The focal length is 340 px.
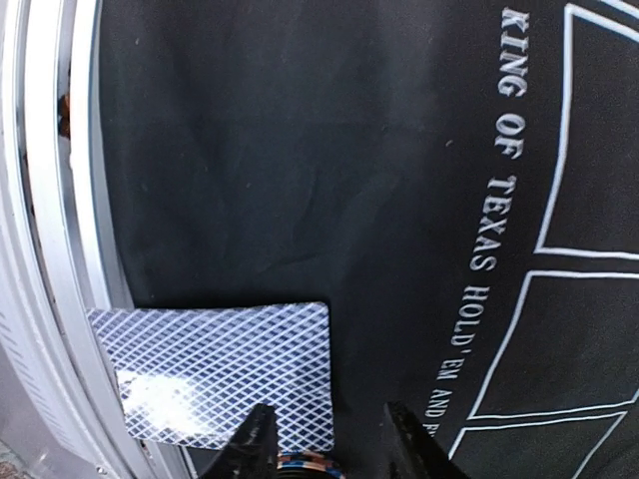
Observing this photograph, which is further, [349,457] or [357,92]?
[349,457]

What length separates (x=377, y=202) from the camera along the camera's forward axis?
0.086 meters

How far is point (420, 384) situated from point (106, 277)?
12.8cm

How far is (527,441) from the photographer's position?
120mm

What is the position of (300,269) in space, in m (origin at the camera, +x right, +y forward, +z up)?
(-0.007, 0.097, -0.009)

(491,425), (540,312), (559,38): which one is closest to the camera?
(559,38)

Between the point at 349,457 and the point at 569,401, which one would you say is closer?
the point at 569,401

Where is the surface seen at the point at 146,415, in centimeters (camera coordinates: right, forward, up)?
(-7.3, 11.2, -7.3)

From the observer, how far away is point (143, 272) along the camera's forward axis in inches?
3.95

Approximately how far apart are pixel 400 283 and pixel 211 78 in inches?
2.99

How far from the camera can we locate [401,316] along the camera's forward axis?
0.099 meters

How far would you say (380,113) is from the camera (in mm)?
78

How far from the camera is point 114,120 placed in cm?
8.0

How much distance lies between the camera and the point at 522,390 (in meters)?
0.107

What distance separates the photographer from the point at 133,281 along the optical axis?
0.335 feet

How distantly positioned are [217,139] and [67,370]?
0.571 feet

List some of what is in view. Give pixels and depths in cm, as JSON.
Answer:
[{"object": "metal rail", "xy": [50, 299], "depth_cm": 12.9}]

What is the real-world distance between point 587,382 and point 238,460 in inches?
5.39
